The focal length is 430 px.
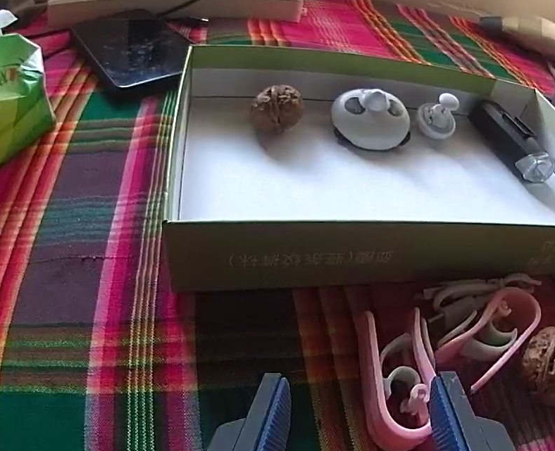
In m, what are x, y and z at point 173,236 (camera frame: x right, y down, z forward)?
(-0.033, 0.003, 0.135)

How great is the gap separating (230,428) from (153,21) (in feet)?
1.123

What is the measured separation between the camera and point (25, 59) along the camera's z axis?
0.201 meters

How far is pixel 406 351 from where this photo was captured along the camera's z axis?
13.7 cm

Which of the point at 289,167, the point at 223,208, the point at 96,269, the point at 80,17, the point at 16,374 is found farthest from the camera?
the point at 80,17

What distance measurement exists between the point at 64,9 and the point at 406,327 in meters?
0.413

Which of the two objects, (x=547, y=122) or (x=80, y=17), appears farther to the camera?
(x=80, y=17)

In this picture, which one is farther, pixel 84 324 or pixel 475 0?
pixel 475 0

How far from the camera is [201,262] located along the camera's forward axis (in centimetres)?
14.5

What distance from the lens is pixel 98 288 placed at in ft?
0.516

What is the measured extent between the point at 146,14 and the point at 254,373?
1.107ft

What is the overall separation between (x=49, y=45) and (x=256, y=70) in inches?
8.53

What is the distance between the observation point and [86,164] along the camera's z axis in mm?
209

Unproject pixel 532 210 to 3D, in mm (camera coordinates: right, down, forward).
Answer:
(143, -11, 217)

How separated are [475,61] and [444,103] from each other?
218 millimetres

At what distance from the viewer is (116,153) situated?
21.7 cm

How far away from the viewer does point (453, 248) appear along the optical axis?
6.12 inches

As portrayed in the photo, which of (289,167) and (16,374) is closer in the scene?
(16,374)

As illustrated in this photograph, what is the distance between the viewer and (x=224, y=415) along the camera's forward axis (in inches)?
5.02

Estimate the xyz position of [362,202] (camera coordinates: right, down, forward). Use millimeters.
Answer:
(40, -11, 203)

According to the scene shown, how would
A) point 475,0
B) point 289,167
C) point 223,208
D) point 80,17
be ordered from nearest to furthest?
point 223,208 → point 289,167 → point 80,17 → point 475,0

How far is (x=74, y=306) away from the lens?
151 millimetres

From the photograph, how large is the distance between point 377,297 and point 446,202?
0.258 ft
